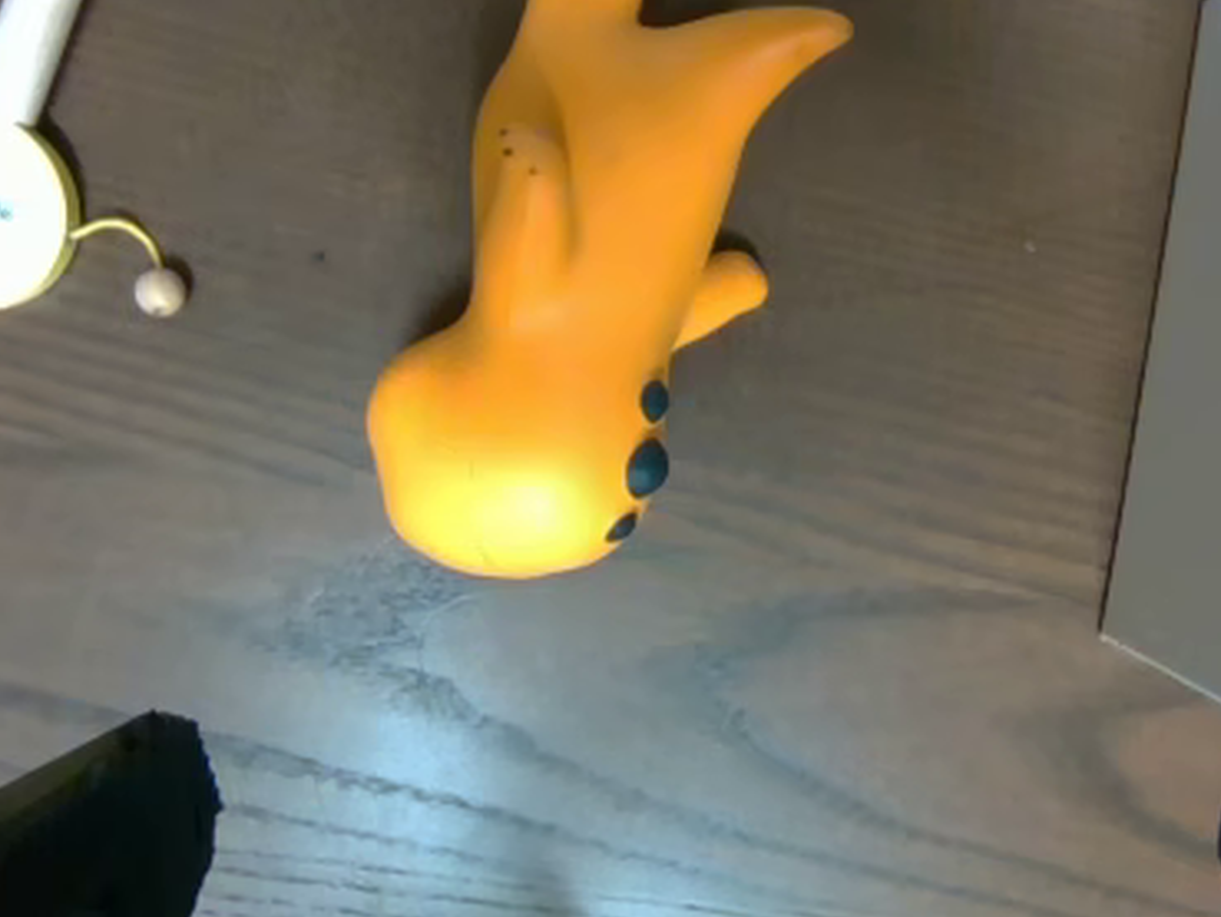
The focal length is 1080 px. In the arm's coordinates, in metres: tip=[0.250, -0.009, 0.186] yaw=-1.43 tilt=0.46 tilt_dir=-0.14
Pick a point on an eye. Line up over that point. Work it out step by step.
Eye: pixel (646, 465)
Going straight down, the gripper lands at: (608, 540)
Error right in the picture ≈ 0.007 m
Error up in the picture ≈ 0.017 m
Picture right, in the arm's axes = (cos(yaw), sin(yaw)) = (cos(-1.43), sin(-1.43)) = (0.140, -0.990)
Picture up, in the arm's axes = (-sin(yaw), cos(yaw)) = (0.990, 0.140)
Move = error right × picture right + error up × picture up = 0.007 × (0.140, -0.990) + 0.017 × (0.990, 0.140) = (0.018, -0.005) m
New position = tip + move = (0.250, -0.009) + (0.018, -0.005) = (0.268, -0.014) m
Length of the move = √(0.018² + (-0.005)²) = 0.019 m
Lined up before the move (within 0.02 m)? 0.019 < 0.02, so yes
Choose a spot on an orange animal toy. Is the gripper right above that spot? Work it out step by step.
Orange animal toy: pixel (521, 398)
Going straight down, the gripper lands at: (608, 540)
Error right in the picture ≈ -0.019 m
Error up in the picture ≈ 0.031 m
Picture right, in the arm's axes = (cos(yaw), sin(yaw)) = (cos(-1.43), sin(-1.43)) = (0.140, -0.990)
Picture up, in the arm's axes = (-sin(yaw), cos(yaw)) = (0.990, 0.140)
Move = error right × picture right + error up × picture up = -0.019 × (0.140, -0.990) + 0.031 × (0.990, 0.140) = (0.028, 0.023) m
New position = tip + move = (0.250, -0.009) + (0.028, 0.023) = (0.278, 0.014) m
Length of the move = √(0.028² + 0.023²) = 0.036 m
Lined up (within 0.02 m)? 0.036 ≥ 0.02, so no
